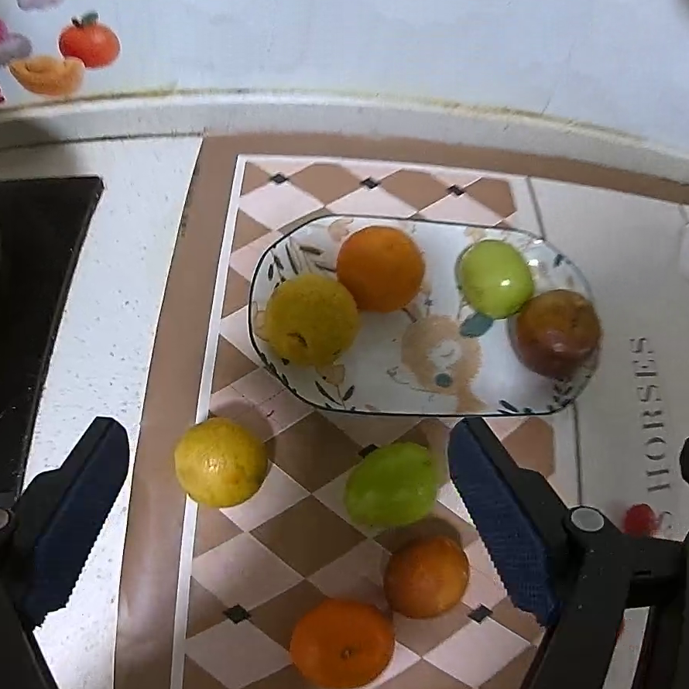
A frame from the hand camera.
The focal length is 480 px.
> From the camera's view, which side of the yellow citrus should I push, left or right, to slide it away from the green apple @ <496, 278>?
Right
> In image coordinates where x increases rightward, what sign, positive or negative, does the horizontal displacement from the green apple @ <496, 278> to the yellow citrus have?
Negative
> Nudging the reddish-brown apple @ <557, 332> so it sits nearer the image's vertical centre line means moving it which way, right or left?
Left
